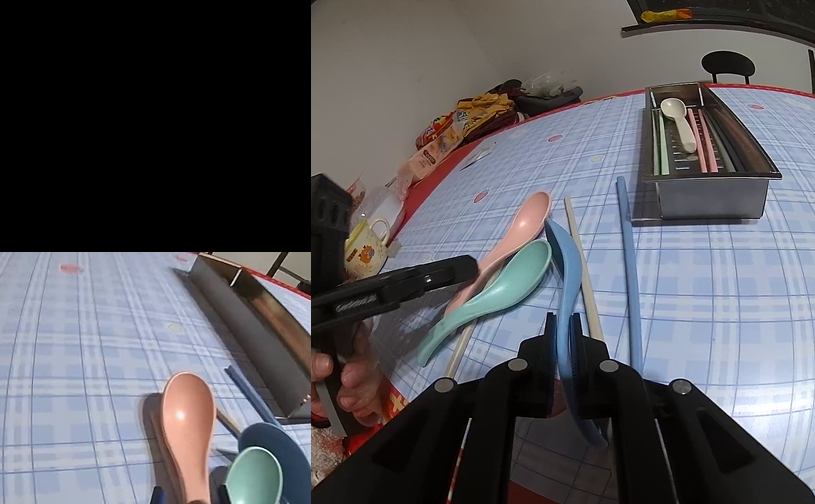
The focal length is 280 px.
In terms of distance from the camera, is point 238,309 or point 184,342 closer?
point 184,342

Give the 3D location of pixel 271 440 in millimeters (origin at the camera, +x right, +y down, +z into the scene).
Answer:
(73, 38, 161)

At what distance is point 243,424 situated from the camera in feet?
0.66

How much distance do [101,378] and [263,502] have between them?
5.13 inches

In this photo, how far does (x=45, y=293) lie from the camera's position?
0.807 ft

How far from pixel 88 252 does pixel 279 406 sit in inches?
12.43

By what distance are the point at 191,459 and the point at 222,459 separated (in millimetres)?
34

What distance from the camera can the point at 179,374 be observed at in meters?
0.18

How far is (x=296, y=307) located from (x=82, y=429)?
21.65 inches

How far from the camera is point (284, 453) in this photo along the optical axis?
0.15 metres

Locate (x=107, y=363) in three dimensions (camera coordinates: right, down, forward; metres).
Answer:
(-0.035, -0.011, 0.202)

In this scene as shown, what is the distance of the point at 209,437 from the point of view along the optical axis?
0.536 ft

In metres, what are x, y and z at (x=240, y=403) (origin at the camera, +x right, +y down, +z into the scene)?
(0.069, 0.020, 0.219)

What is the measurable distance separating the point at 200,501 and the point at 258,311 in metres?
0.33

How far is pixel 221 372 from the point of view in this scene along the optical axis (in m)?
0.24

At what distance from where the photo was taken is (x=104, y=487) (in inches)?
5.20

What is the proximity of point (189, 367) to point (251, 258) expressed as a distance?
1.44 metres

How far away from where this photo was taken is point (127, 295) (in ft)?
0.95

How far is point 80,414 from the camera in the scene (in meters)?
0.16

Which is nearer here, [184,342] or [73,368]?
[73,368]

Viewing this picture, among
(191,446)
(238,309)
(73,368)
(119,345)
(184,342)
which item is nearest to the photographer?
(191,446)

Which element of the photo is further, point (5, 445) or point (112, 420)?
point (112, 420)

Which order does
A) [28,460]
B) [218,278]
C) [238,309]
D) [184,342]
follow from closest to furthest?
1. [28,460]
2. [184,342]
3. [238,309]
4. [218,278]
